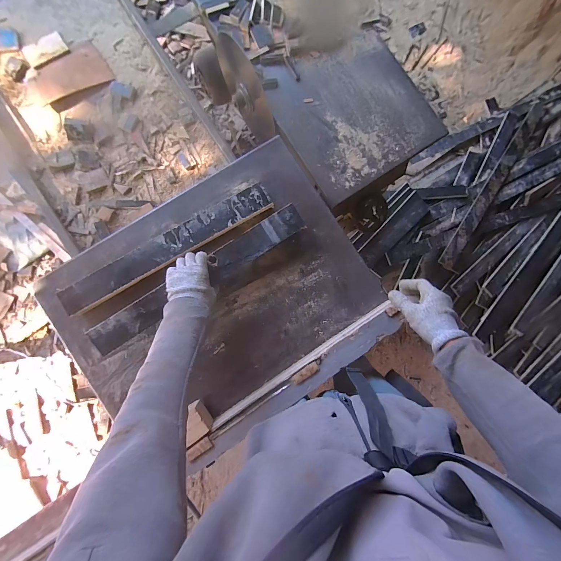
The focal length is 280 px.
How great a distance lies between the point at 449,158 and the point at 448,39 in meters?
0.66

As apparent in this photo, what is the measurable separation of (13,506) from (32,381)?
25.76 inches

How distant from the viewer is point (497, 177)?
136.9cm

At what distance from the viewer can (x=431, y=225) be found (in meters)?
1.39

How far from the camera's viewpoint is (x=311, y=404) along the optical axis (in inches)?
19.34

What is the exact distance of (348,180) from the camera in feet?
2.37

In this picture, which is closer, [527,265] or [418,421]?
[418,421]

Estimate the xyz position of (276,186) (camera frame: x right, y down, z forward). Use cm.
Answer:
(-1.1, -23.9, 70.8)

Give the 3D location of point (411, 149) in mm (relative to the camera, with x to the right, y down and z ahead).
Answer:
(347, -347, 737)

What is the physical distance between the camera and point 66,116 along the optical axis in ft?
2.53

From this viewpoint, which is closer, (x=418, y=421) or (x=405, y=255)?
(x=418, y=421)

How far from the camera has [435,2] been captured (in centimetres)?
150.7

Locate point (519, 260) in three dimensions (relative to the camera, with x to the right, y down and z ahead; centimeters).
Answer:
(117.6, -9.9, 136.6)

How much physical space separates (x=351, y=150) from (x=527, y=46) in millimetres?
1719

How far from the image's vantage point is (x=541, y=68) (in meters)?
1.58

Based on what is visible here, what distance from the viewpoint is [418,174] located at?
4.946ft

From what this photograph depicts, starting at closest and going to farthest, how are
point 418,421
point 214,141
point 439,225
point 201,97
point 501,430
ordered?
point 501,430 → point 418,421 → point 214,141 → point 201,97 → point 439,225

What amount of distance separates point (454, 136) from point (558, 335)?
114.5cm

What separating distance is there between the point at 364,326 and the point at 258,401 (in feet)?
0.97

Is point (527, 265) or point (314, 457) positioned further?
point (527, 265)

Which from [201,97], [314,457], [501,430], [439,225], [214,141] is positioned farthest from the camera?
[439,225]

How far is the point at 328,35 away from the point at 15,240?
5.276 ft

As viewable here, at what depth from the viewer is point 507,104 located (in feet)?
5.12
